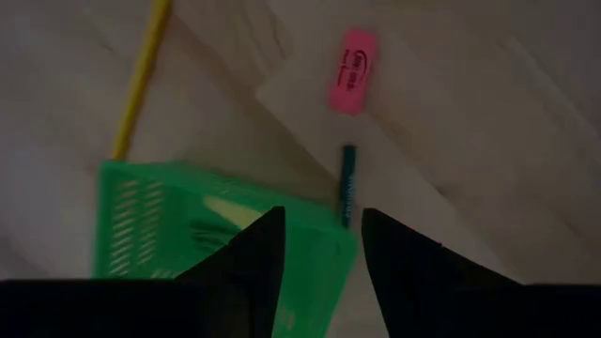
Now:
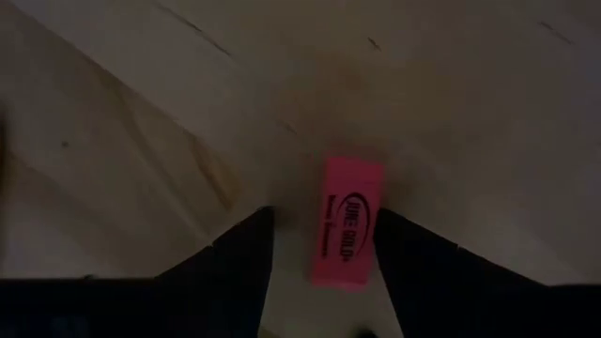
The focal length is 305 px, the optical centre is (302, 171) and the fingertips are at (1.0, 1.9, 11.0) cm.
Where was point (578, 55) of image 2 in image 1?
out of view
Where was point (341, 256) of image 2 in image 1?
[347, 88]
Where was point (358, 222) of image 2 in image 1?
[359, 68]
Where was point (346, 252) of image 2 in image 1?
[351, 85]
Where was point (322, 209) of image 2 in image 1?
[341, 57]
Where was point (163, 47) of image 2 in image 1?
out of view
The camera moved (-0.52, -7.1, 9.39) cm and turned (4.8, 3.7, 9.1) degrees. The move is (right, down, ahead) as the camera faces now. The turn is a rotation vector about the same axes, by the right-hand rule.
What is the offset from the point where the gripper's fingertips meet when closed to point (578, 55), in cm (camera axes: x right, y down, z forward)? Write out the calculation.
Match in image 1: out of view, so can't triangulate
Depth ≈ 10.0 cm
Right of the camera ≈ 9.2 cm
Down from the camera ≈ -3.9 cm
Offset = (right, down, depth) − fingertips = (9.2, -3.9, 10.0) − (1.0, 1.9, 11.0) = (8.2, -5.8, -1.0) cm
Between the fingers? no
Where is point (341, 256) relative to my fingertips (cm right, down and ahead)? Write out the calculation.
Match in image 1: (347, 88)
Lens distortion: small
Without the rotation = (347, 88) rotated by (-4.8, -3.7, -9.1) degrees = (315, 111)
Parallax in y = 111 − 256 = -145 px
Pixels from centre = 111 − 171 = -60 px
Depth = (focal length × move down − pixels from centre × move ahead) ÷ parallax = (305 × (-7.1) − (-60) × 9.39) ÷ (-145) = (-2165.5 − (-563.4)) ÷ (-145) = -1602.1 ÷ (-145) = 11.0 cm
Right of the camera = (x − centre x) × depth ÷ focal length = (341 − 302) × 11.0 ÷ 305 = 1.4 cm
Down from the camera = (y − centre y) × depth ÷ focal length = (256 − 171) × 11.0 ÷ 305 = 3.1 cm
Offset = (right, down, depth) − fingertips = (1.4, 3.1, 11.0) − (1.0, 1.9, 11.0) = (0.4, 1.2, 0.0) cm
Between the fingers? maybe
